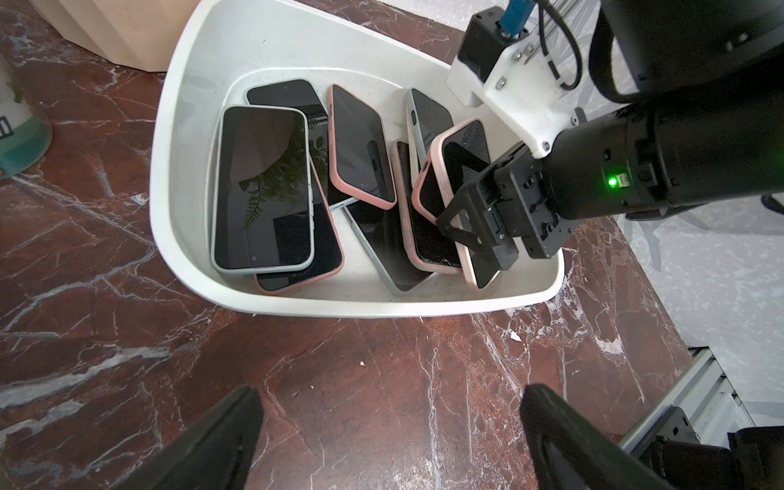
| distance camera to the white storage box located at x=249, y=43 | 27 cm |
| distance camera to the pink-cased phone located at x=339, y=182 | 24 cm |
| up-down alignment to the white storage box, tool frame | 13 cm up |
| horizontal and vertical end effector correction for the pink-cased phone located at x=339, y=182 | 5 cm to the left and 2 cm up |
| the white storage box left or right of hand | left |
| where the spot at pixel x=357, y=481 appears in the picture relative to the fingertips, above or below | below |
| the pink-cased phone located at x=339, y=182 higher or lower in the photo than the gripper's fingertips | higher |
